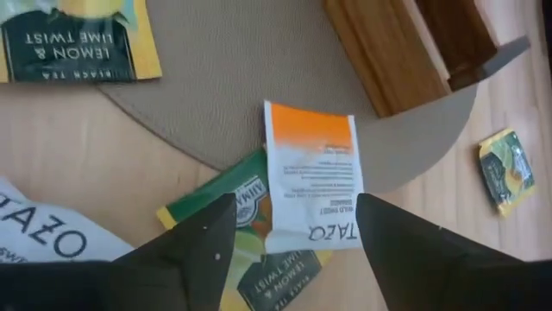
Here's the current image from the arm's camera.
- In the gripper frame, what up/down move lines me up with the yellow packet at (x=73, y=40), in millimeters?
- 61 millimeters up
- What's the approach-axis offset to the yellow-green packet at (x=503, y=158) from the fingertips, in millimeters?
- 137 millimeters
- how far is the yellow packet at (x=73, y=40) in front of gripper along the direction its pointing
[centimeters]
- 2.6 centimeters
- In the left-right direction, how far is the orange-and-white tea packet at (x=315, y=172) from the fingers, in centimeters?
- 1.2 centimeters to the right
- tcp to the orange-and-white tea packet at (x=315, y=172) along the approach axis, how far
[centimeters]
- 4.4 centimeters
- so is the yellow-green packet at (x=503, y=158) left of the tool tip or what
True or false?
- false
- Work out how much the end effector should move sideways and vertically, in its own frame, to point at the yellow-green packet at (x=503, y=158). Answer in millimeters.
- 196 millimeters to the right, 33 millimeters down
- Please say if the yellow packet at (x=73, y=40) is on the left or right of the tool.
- left
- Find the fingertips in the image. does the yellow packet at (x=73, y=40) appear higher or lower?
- higher
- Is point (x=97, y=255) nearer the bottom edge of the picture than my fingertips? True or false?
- true
